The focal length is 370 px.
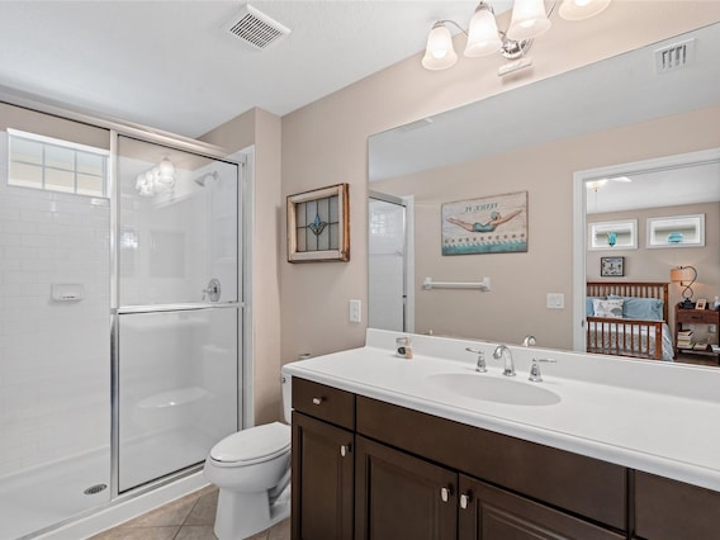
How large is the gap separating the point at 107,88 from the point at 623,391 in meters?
2.92

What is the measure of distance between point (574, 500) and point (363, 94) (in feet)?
6.61

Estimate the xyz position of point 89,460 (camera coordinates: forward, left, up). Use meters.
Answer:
(2.43, 1.76, -1.24)

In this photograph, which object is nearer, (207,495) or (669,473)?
(669,473)

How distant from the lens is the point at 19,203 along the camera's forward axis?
2.28m

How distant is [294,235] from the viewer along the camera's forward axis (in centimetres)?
245

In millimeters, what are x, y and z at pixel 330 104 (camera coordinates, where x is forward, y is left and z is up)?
(2260, 181, 1006)

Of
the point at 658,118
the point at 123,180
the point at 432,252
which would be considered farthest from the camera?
the point at 123,180

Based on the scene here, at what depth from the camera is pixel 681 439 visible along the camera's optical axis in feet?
2.80

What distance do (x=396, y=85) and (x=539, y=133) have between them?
2.65 feet

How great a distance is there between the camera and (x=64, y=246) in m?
2.41

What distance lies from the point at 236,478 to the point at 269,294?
1155 mm

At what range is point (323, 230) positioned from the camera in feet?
7.49

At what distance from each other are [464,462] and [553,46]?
5.02ft

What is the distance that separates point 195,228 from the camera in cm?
246

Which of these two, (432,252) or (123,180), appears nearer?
(432,252)

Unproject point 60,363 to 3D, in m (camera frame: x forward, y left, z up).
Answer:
(2.43, 1.94, -0.60)

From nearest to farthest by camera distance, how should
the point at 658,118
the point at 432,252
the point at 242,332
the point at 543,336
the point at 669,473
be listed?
the point at 669,473, the point at 658,118, the point at 543,336, the point at 432,252, the point at 242,332

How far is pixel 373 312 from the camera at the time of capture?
6.67 ft

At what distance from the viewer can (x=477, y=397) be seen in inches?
56.3

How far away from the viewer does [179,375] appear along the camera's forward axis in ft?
8.08

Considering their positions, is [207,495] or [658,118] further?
[207,495]

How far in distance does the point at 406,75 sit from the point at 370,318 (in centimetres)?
128
